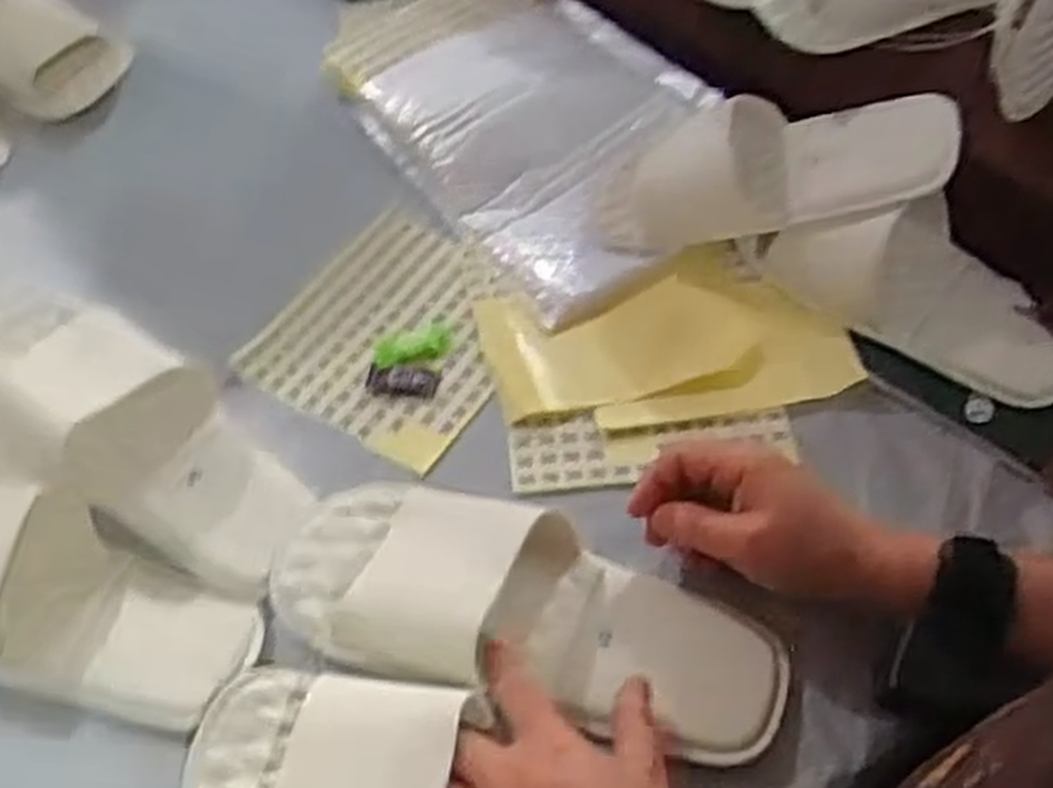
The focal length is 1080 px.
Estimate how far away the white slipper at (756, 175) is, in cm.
70.5
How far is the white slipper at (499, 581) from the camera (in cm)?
56.4
